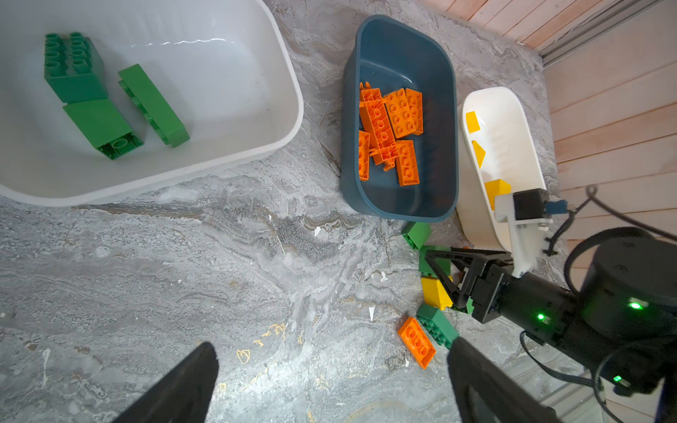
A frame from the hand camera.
Would rotating the camera to the right push the stray green brick @ x=137, y=84 further from the centre of view?
Yes.

From the camera's angle, does the stray green brick @ x=137, y=84 head right if it's pushed at the small yellow plastic brick @ x=497, y=187?
Yes.

